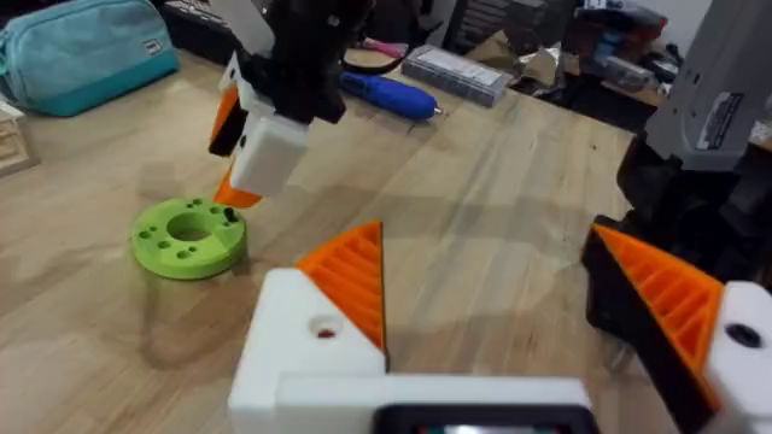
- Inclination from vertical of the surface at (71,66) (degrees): 26°
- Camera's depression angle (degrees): 36°
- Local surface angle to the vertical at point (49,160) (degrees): 90°
